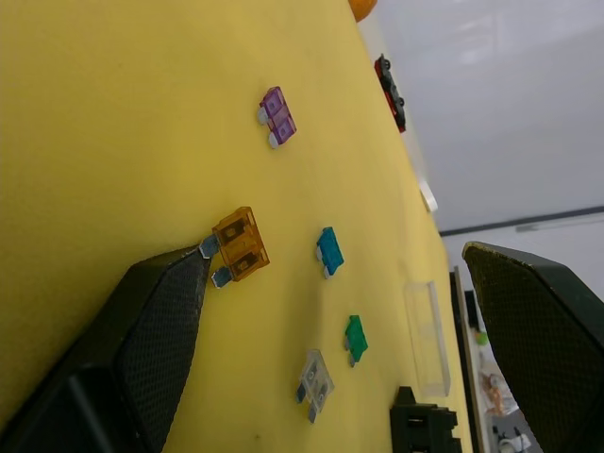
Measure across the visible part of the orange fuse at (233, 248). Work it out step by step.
Actual size ≈ 1.7 cm
Edge pixels: (222, 220), (245, 277)
Apparent size = √((245 - 222)² + (277 - 220)²) = 61 px
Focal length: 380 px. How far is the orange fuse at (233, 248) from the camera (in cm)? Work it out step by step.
Depth = focal length × actual size / apparent size = 380 × 1.7 / 61 = 10.6 cm
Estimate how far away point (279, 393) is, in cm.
11.3
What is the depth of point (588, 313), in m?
0.060
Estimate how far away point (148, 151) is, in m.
0.085
